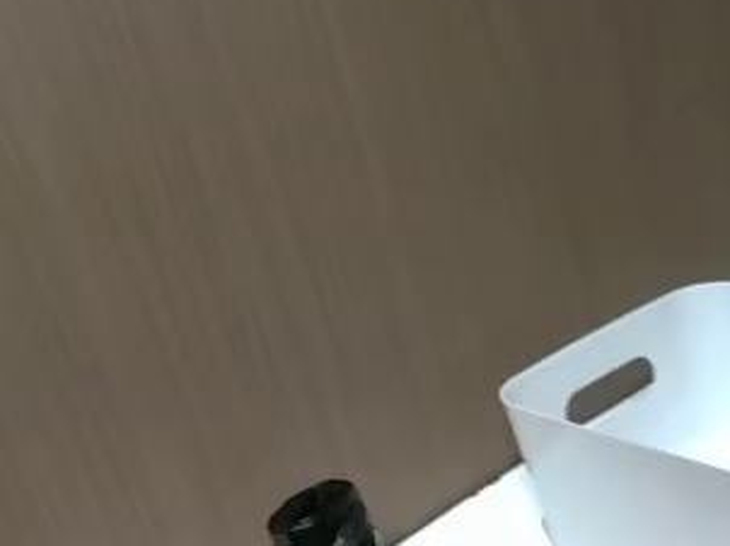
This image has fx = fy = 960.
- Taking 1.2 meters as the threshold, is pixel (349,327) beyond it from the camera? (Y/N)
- N.
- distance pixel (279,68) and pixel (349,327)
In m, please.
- Around 0.170 meters.
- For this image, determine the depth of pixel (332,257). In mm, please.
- Around 617 millimeters.
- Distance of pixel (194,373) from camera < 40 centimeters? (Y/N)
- N.
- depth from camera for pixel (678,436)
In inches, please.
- Around 26.2 inches.
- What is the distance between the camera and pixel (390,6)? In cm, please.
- Around 62.9 centimeters.
